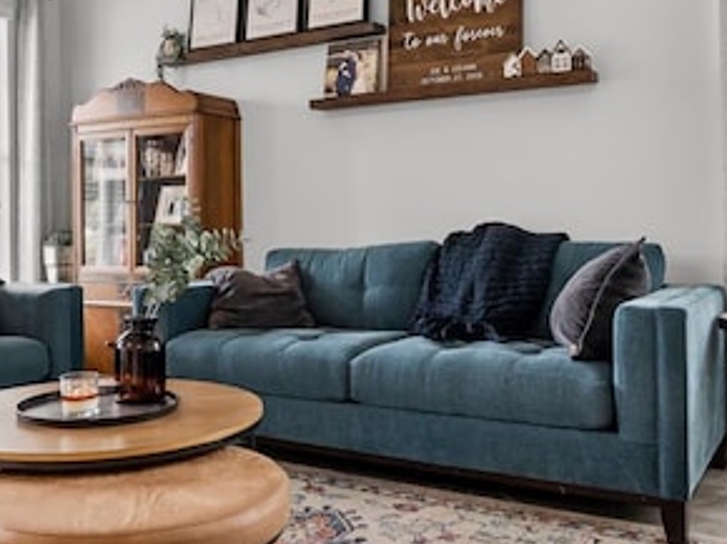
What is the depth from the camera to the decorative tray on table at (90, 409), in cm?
211.7
